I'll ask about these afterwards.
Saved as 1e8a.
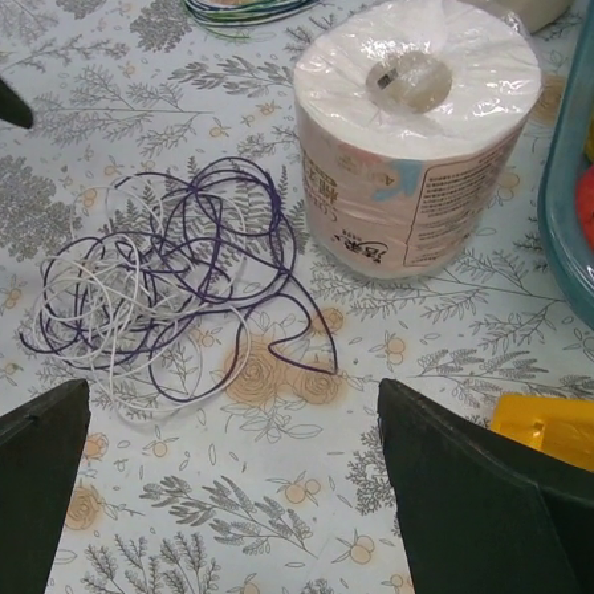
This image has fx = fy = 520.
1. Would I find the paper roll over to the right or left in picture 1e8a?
right
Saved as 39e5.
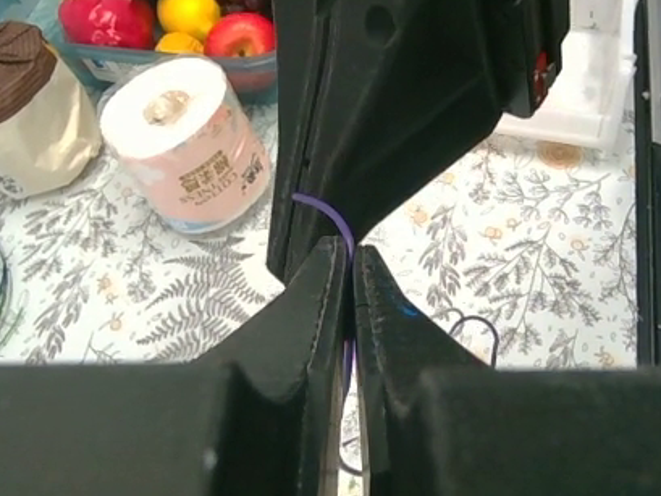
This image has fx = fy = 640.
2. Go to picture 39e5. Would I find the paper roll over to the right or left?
left
